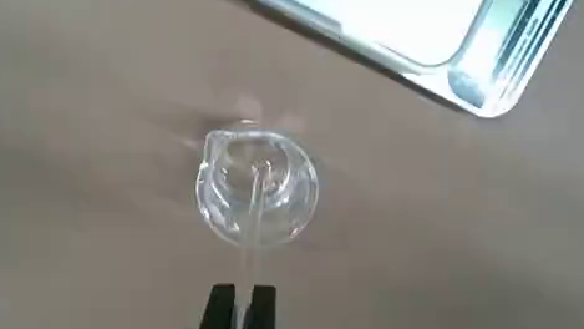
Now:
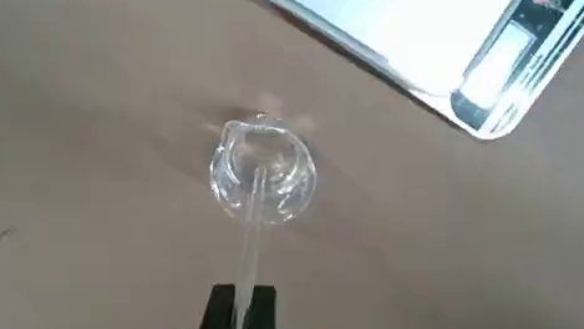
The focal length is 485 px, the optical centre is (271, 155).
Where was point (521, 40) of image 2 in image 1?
[514, 6]
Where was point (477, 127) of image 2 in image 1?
[479, 105]
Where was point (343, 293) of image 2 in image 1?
[355, 305]
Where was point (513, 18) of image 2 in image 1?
out of view
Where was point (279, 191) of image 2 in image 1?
[277, 203]
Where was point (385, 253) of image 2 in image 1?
[395, 255]
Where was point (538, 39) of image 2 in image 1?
[532, 2]
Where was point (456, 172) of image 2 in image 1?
[460, 157]
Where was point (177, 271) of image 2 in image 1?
[169, 307]
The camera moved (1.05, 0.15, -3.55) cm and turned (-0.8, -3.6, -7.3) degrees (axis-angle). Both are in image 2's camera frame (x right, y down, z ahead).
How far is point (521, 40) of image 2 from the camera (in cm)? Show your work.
Same point in image 1: (514, 6)
Lens distortion: small
With the camera's turn undone = (514, 6) rotated by (0.8, 3.6, 7.3) degrees = (573, 29)
Parallax in x = 573 − 521 = 52 px
Pixels from centre = 573 − 271 = 302 px
Depth = (focal length × move right − pixels from centre × move ahead) ÷ parallax = (485 × 1.05 − 302 × (-3.55)) ÷ 52 = (509.25 − (-1072.1)) ÷ 52 = 1581.35 ÷ 52 = 30.4 cm
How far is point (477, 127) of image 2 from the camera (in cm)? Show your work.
Same point in image 1: (479, 105)
Lens distortion: small
With the camera's turn undone = (479, 105) rotated by (0.8, 3.6, 7.3) degrees = (522, 126)
Parallax in x = 522 − 477 = 45 px
Pixels from centre = 522 − 271 = 251 px
Depth = (focal length × move right − pixels from centre × move ahead) ÷ parallax = (485 × 1.05 − 251 × (-3.55)) ÷ 45 = (509.25 − (-891.05)) ÷ 45 = 1400.3 ÷ 45 = 31.1 cm
